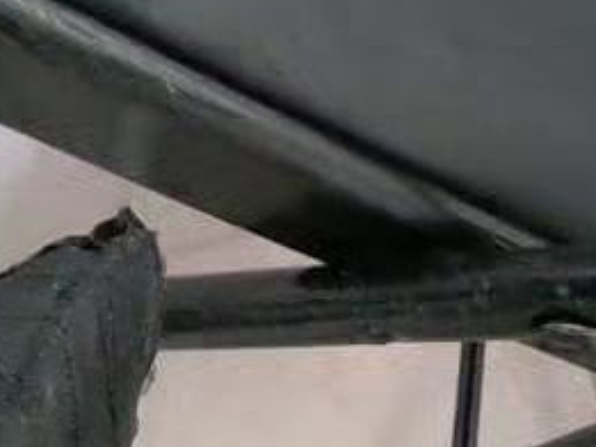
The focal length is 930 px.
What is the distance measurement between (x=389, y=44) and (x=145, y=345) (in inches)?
5.20

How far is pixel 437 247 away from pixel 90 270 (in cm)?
14.1

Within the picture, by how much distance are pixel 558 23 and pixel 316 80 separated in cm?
9.5

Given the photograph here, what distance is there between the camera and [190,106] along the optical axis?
19.0 centimetres

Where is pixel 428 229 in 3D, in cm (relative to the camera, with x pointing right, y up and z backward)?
(3.1, -0.1, -21.6)

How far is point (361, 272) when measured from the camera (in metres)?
0.234

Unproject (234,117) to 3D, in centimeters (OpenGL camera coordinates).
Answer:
(-1.3, 2.2, -19.3)

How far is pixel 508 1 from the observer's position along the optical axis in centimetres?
25.1

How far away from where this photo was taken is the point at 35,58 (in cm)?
18.0

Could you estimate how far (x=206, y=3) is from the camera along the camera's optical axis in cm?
19.5

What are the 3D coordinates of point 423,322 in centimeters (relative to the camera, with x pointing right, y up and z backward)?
(3.1, -2.4, -22.8)

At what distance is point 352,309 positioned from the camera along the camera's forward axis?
236 millimetres

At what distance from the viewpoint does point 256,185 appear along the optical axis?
0.208 m

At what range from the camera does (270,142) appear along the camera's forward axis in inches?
7.77

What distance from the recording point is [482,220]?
22.2 centimetres

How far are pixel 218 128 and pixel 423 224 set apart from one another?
2.14 inches
